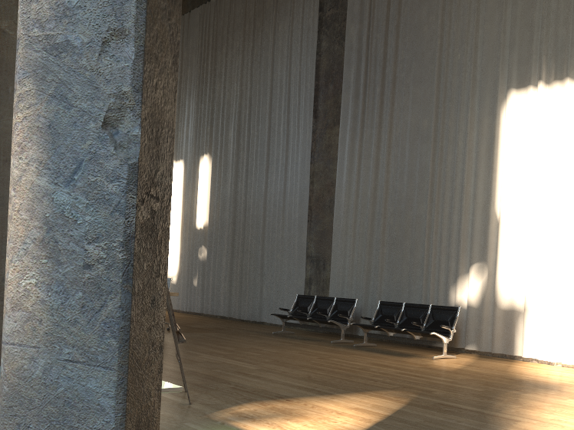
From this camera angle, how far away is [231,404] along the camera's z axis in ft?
18.6

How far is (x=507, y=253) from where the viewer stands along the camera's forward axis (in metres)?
10.9

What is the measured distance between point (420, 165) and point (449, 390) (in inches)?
246

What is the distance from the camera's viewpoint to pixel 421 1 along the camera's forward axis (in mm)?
13101

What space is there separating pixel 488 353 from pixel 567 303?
177cm

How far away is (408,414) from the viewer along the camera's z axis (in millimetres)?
5595

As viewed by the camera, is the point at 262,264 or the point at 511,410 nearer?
the point at 511,410

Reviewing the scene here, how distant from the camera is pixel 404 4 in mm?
13457

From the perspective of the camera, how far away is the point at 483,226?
11354 mm

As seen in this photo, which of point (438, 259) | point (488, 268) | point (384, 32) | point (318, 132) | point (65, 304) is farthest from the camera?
point (318, 132)

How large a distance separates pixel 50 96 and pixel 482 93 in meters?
10.8

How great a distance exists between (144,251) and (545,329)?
965cm

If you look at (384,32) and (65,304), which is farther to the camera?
(384,32)

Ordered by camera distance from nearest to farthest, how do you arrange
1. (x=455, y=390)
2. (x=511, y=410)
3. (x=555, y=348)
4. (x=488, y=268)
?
1. (x=511, y=410)
2. (x=455, y=390)
3. (x=555, y=348)
4. (x=488, y=268)

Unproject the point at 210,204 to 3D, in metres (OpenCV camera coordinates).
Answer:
(-2.04, -0.27, 18.34)

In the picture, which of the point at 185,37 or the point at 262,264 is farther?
the point at 185,37

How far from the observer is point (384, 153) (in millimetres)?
13467

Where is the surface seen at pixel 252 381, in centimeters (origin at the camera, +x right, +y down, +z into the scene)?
(-37, 177, 704)

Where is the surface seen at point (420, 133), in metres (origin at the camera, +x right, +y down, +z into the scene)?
(2.49, -1.50, 12.73)

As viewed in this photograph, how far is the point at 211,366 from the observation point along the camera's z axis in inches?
317

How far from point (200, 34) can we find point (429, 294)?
1111cm

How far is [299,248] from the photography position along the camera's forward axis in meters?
15.2

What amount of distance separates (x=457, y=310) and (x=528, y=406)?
14.5 ft
